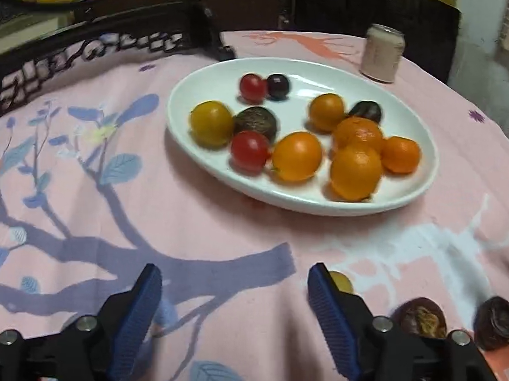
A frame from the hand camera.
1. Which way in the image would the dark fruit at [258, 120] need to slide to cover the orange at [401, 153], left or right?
right
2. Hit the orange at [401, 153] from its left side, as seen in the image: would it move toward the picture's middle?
no
